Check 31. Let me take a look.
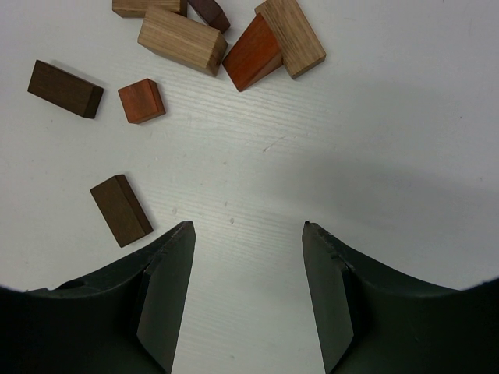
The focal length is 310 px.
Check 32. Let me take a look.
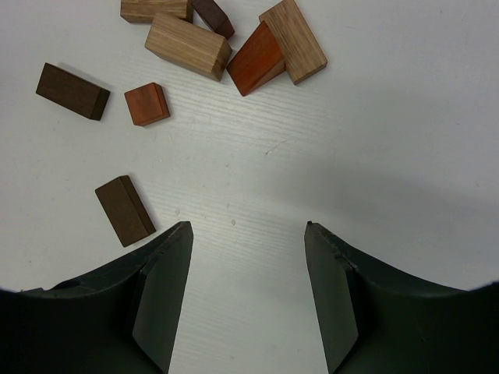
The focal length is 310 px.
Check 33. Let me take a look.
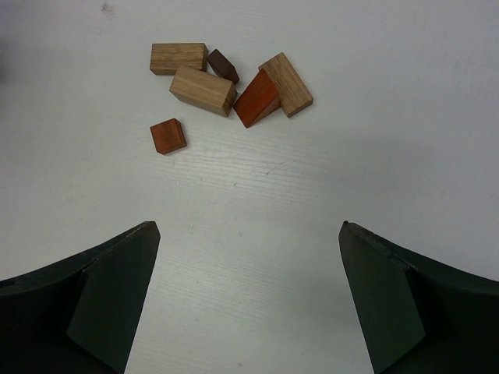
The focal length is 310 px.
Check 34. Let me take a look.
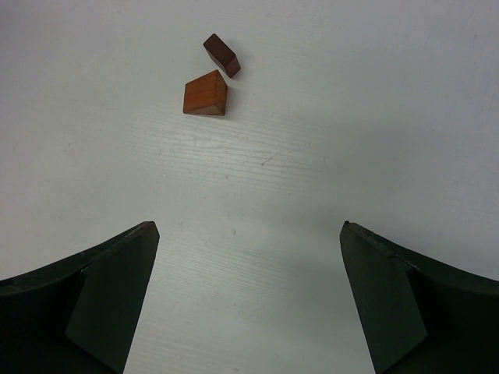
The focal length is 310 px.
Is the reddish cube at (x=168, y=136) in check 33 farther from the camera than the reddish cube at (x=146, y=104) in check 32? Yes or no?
yes
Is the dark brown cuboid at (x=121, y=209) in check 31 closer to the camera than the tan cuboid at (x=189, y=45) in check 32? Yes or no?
no
